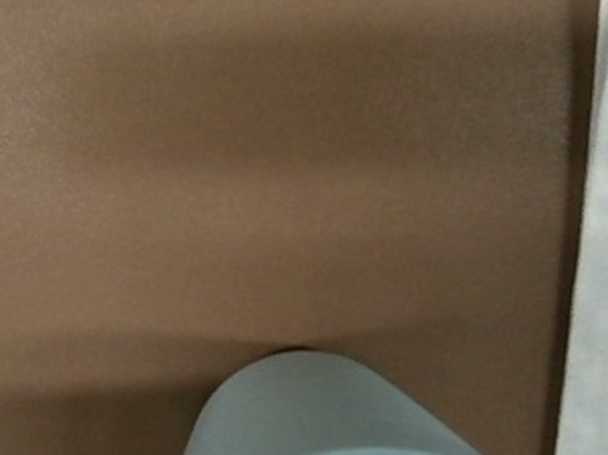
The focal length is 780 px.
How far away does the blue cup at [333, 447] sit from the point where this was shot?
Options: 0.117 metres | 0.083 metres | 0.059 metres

0.117 metres

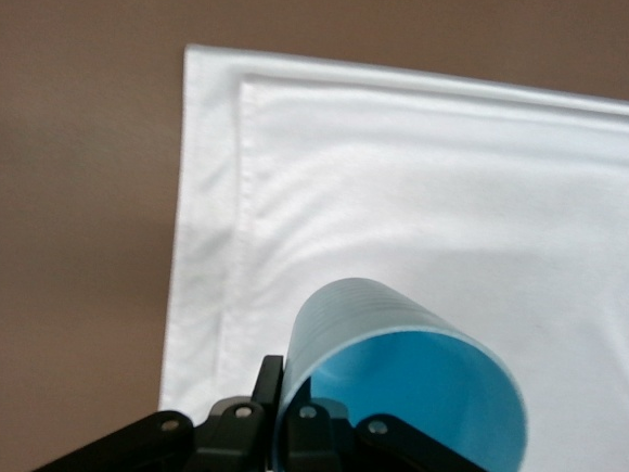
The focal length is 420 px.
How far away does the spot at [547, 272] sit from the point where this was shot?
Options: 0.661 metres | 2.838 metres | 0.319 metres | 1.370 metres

0.319 metres

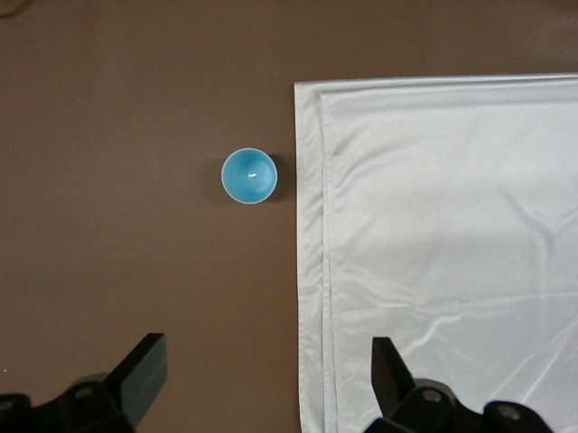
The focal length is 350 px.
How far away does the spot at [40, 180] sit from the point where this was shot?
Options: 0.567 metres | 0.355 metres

0.567 metres

